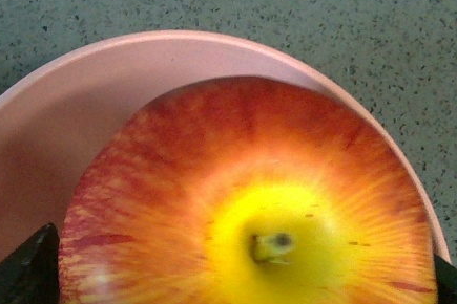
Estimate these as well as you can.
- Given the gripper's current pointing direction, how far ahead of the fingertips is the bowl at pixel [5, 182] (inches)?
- 0.6 inches
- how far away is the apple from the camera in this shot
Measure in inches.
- 2.8 inches
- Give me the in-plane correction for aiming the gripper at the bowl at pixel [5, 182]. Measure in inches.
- 2.1 inches left, 0.1 inches up
